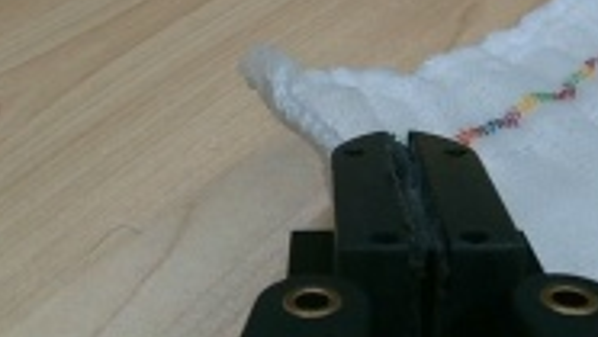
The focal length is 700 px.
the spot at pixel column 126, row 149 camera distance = 19 centimetres
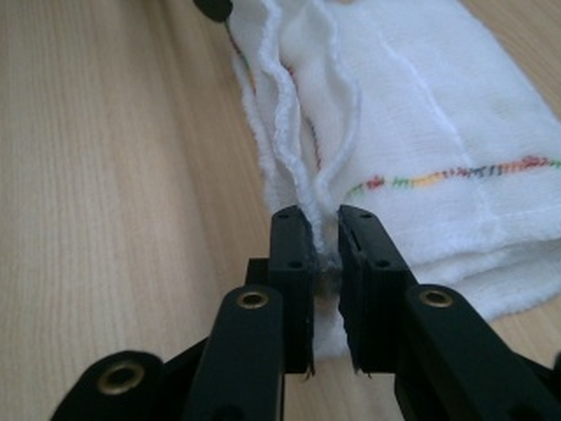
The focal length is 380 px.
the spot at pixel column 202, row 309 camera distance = 13 centimetres
